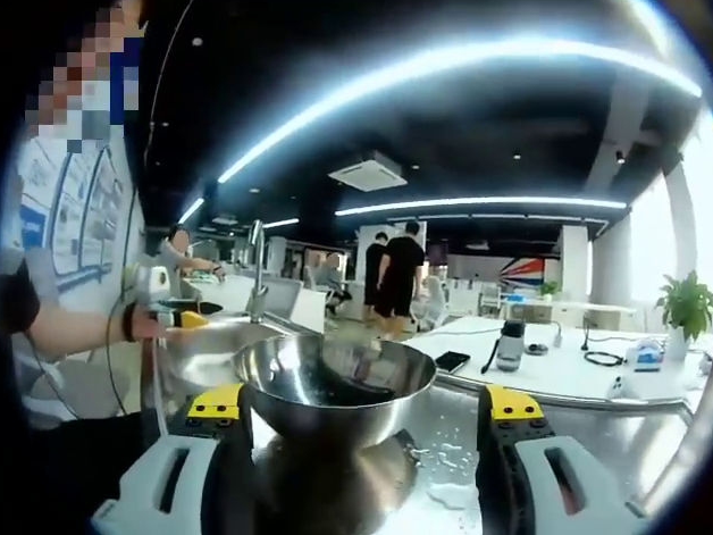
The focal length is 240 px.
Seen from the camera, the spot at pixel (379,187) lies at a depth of 3.77 metres.
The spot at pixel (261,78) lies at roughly 1.63 metres from the camera.
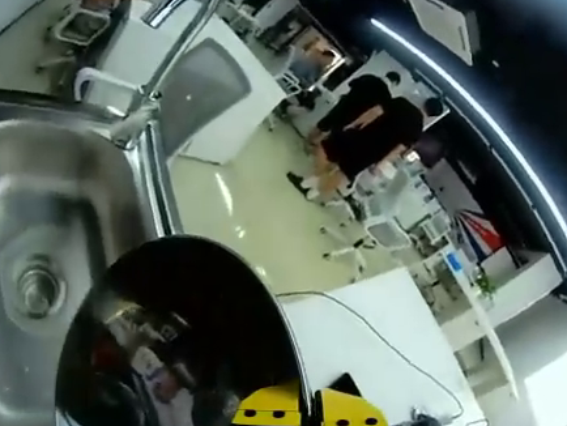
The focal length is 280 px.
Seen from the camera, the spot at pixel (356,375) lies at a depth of 0.49 metres.
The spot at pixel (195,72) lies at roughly 0.81 metres from the camera.
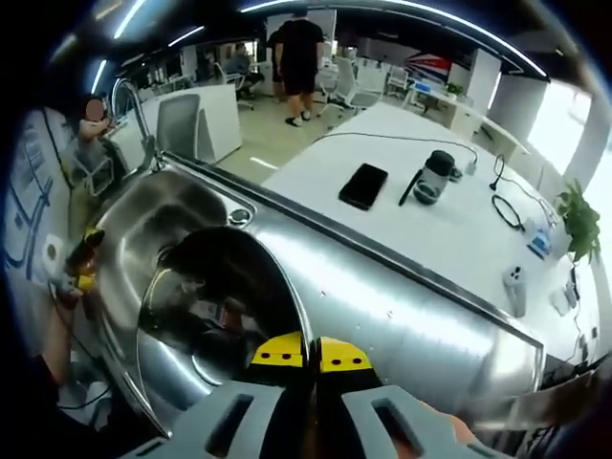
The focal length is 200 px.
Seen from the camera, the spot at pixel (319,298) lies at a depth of 0.26 metres.
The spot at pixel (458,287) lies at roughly 0.26 metres from the camera.
